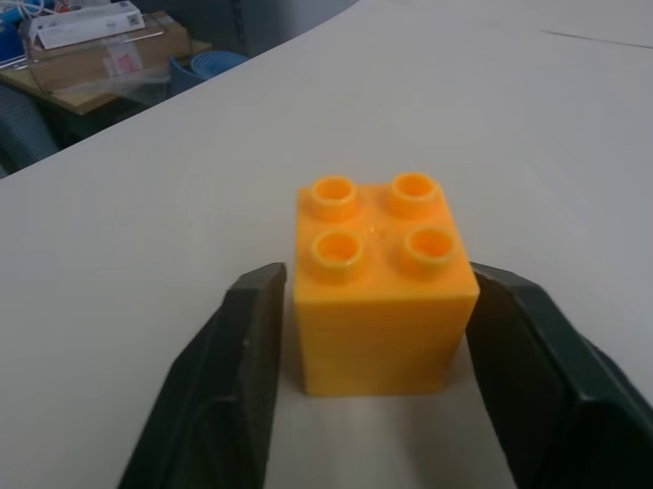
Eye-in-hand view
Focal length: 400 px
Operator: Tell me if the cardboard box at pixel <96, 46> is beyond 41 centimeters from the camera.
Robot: Yes
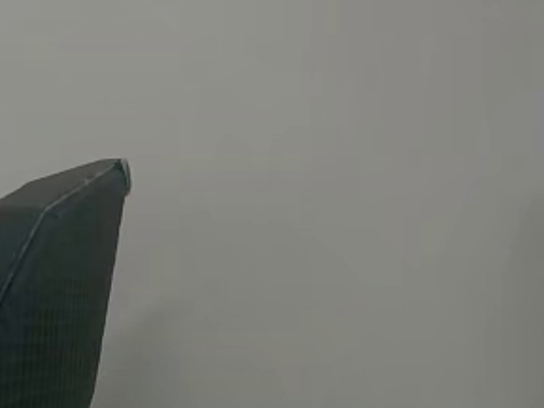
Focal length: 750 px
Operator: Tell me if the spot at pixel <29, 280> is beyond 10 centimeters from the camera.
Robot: No
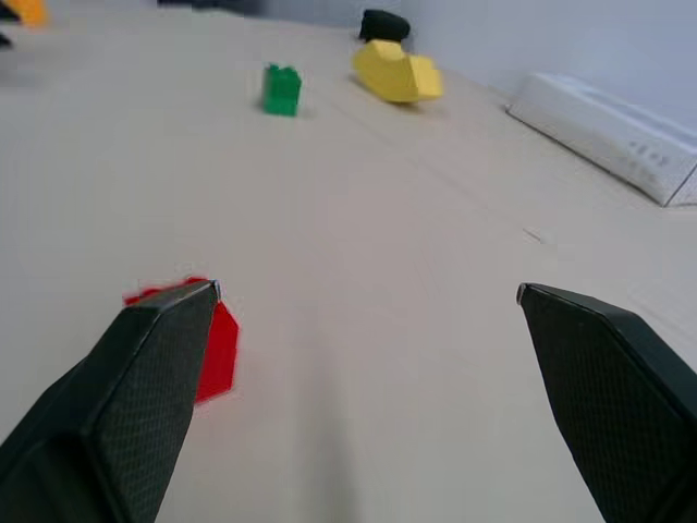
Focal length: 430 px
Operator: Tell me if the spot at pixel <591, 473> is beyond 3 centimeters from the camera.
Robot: Yes
